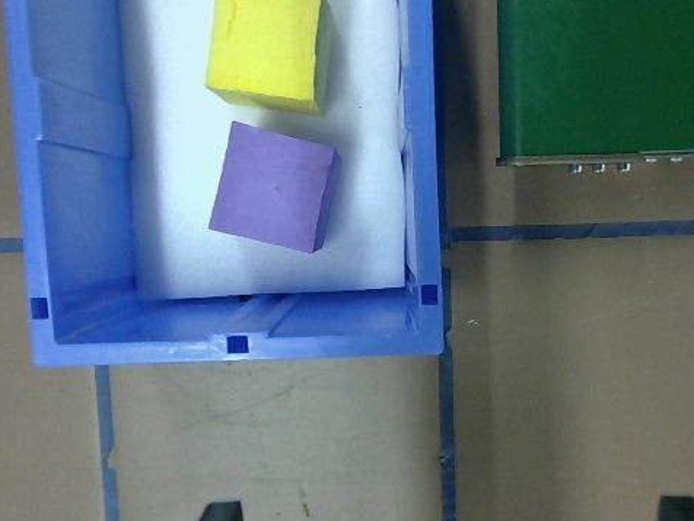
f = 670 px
Point 115,251 has a depth from the camera of 41.4 centimeters.
Between point 451,520 and the purple block near 273,187, the more distant from the lens is point 451,520.
The purple block near 273,187 and the blue bin near 70,212 are 10.5 centimeters apart.
As for the blue bin near 70,212 and point 357,113, the farther away is point 357,113.
The distance between the lens and the yellow block near 267,41 is 36.9 centimeters.
Between point 47,190 and point 564,486, the greater distance from the camera belongs to point 564,486.
